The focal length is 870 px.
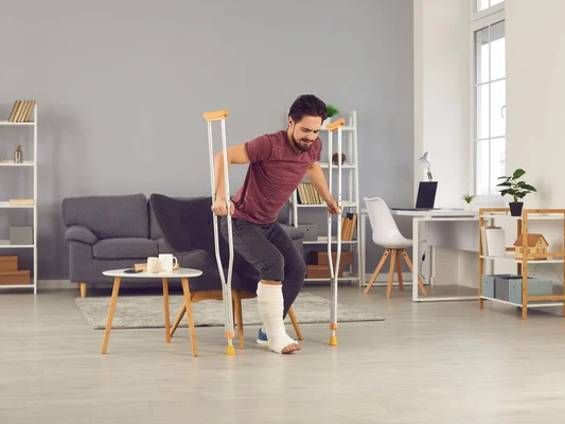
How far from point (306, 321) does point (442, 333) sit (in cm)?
88

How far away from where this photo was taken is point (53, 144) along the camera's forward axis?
7711 mm

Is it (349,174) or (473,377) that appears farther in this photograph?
(349,174)

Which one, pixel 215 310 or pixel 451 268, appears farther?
pixel 451 268

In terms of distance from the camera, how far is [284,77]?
8.19 m

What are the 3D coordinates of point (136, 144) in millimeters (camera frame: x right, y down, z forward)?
(-1323, -609, 7892)

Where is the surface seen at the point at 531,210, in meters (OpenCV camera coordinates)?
(1.65, -0.01, 5.80)

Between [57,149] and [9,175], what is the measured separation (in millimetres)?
476

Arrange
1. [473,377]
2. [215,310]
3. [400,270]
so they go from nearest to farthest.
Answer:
[473,377] < [215,310] < [400,270]

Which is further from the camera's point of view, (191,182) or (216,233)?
(191,182)

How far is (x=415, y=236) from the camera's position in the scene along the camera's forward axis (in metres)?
6.75

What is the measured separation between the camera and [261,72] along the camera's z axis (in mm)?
8139

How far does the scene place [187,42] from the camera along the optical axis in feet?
26.2

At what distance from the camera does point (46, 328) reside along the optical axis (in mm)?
5325

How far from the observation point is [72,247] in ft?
23.2

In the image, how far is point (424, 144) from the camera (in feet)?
26.8

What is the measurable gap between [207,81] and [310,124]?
3.95 metres

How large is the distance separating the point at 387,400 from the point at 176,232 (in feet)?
6.32

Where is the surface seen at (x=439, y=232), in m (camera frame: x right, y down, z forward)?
(1.40, 0.18, 7.79)

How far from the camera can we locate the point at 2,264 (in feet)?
23.9

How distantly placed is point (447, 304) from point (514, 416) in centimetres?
339

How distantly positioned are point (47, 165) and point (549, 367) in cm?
505

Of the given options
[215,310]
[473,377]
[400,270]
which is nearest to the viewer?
[473,377]
